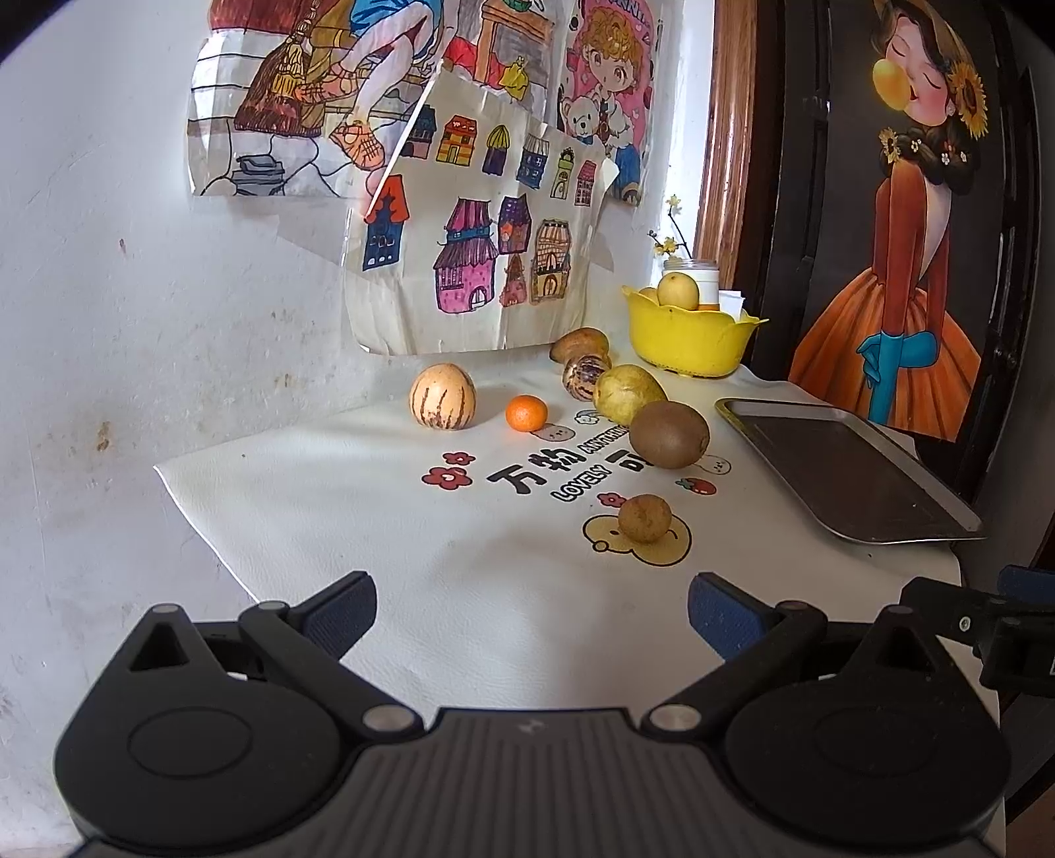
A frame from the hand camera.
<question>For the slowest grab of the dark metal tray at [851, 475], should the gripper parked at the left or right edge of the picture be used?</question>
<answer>left</answer>
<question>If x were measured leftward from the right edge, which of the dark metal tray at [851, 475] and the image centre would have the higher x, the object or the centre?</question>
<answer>the centre</answer>
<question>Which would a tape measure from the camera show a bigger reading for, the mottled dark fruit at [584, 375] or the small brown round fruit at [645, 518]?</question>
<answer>the mottled dark fruit</answer>
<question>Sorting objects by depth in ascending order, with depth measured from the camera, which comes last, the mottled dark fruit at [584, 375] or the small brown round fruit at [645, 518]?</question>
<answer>the mottled dark fruit</answer>
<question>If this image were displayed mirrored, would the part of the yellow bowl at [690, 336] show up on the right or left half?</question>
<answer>left</answer>
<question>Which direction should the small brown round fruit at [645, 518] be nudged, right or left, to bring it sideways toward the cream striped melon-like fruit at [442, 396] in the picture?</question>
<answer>left</answer>
